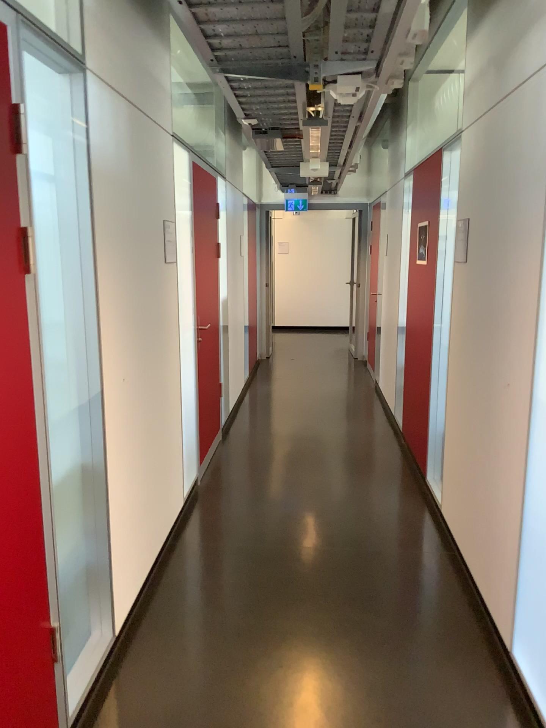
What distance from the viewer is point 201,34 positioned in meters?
2.12

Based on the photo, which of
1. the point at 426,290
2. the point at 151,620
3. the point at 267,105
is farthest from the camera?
the point at 426,290

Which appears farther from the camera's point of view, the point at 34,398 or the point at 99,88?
the point at 99,88

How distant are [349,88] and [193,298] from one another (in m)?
1.67

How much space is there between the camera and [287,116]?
11.5ft

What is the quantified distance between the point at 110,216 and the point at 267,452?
2.84 m

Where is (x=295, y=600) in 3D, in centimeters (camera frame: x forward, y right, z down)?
(273, 11, 111)

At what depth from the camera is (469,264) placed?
113 inches

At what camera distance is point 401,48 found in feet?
7.45

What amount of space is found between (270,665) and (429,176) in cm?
308

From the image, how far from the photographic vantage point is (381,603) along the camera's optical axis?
8.89 feet

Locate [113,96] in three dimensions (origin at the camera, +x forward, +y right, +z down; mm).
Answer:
(2230, -585, -960)

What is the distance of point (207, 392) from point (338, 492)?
118 cm

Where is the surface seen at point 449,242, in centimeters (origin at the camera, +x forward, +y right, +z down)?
(325, 96, -62)

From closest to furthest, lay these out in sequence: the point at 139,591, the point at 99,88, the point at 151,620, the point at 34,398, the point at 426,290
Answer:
the point at 34,398 < the point at 99,88 < the point at 151,620 < the point at 139,591 < the point at 426,290

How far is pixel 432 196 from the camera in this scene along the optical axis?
3939 millimetres

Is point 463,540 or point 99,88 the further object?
point 463,540

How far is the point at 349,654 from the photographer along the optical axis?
237 centimetres

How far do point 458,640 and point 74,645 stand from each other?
4.92ft

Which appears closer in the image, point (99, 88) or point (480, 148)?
point (99, 88)

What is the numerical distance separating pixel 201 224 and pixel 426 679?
117 inches

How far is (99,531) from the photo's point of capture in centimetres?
223

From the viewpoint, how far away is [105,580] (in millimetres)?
2307
